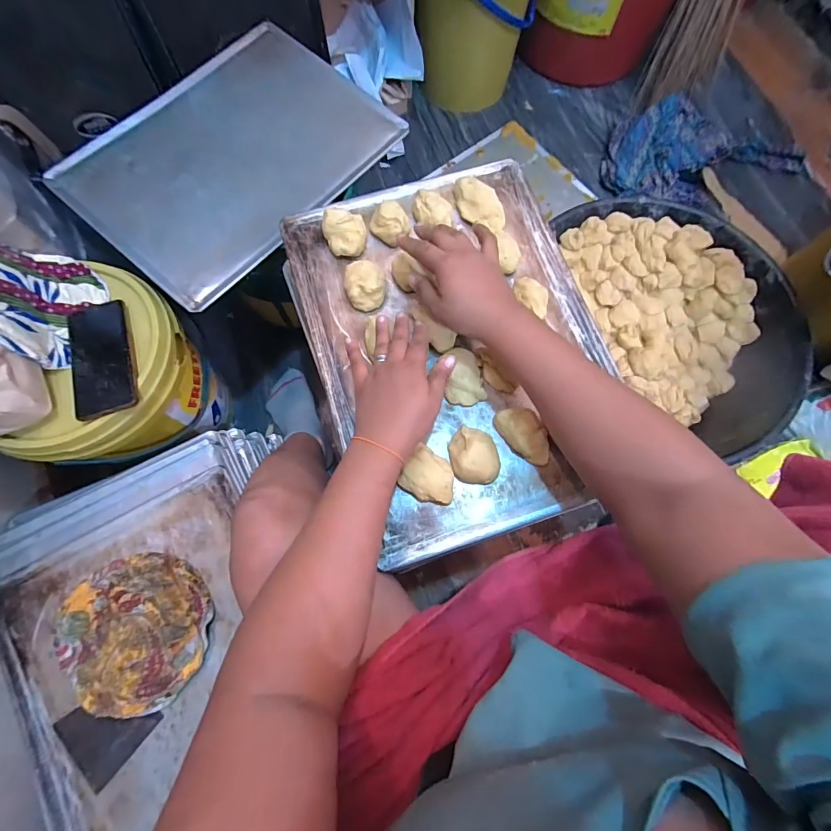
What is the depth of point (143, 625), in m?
0.506
